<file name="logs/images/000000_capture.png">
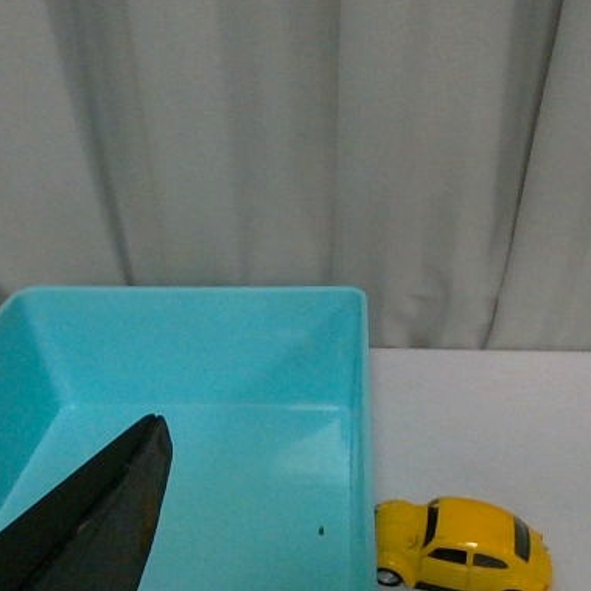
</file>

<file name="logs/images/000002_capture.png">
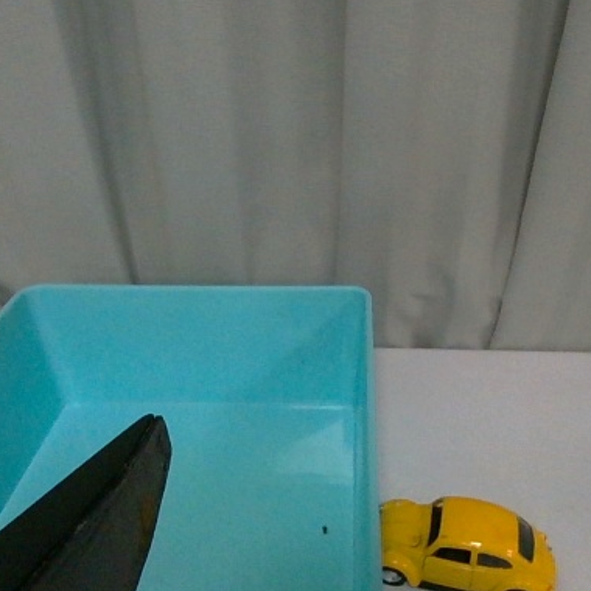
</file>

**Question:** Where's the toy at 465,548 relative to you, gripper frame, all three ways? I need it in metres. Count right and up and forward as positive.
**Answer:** 0.052, -0.216, 0.140

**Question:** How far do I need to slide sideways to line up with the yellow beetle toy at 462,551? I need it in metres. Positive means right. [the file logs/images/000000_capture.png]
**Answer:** 0.051

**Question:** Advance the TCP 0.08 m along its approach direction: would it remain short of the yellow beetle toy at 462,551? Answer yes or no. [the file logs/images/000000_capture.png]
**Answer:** Yes

